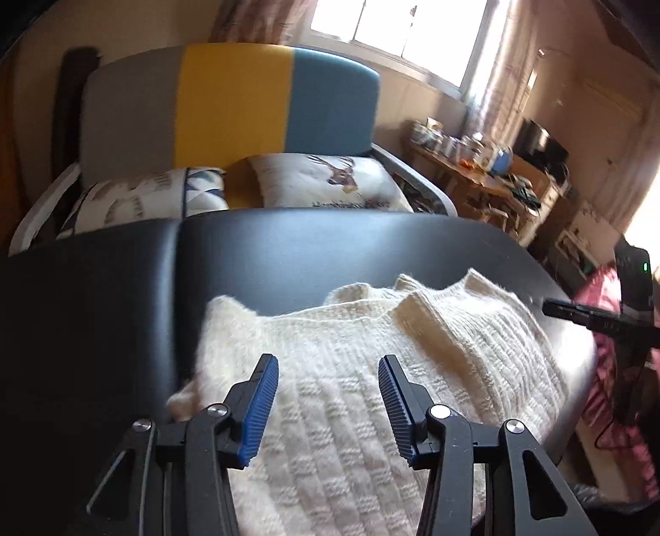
Q: What's the depth of the point at column 179, row 274 in this frame? Use centimeters.
A: About 28.9 cm from the camera.
Q: What's the camera's distance to the point at column 248, row 485? Use centimeters.
A: Maybe 11.5 cm.
Q: So how far away from us is the point at column 303, row 194 in this picture? Use centimeters.
A: Approximately 73.4 cm.
Q: Judge whether the point at column 366, row 230 lies more than 70 cm away from the camera. (yes/no)
A: No
